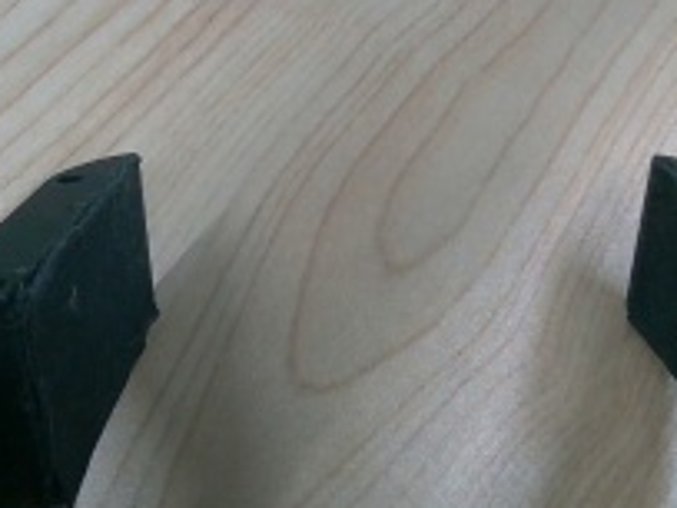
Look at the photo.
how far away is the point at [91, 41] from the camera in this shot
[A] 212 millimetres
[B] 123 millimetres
B
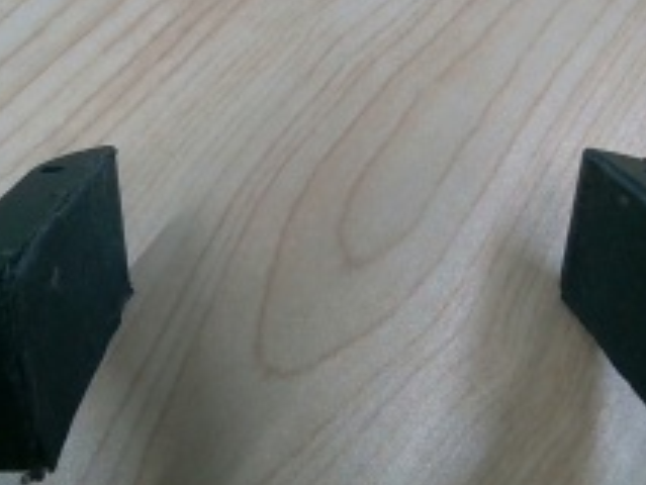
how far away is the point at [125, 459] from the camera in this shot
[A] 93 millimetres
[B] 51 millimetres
A
